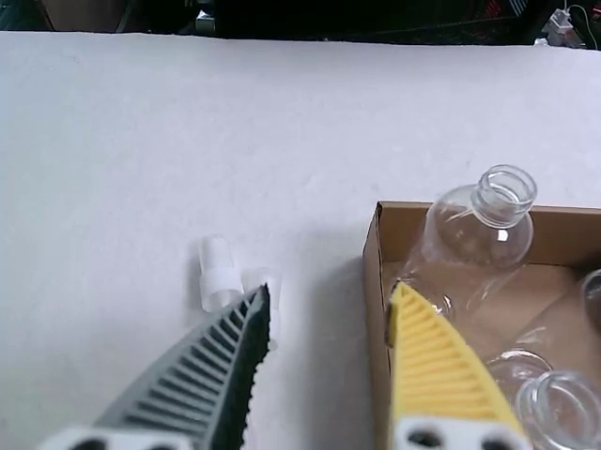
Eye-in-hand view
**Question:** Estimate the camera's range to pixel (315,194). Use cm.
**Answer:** 28.5 cm.

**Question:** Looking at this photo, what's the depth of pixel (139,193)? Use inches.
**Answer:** About 10.9 in from the camera.

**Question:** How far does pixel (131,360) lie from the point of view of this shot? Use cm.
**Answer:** It's 21.8 cm away.

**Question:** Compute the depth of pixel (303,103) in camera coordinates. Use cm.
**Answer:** 33.1 cm from the camera.

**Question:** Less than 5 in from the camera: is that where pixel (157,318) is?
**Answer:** No

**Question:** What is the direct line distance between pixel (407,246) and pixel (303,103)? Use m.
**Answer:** Around 0.149 m.

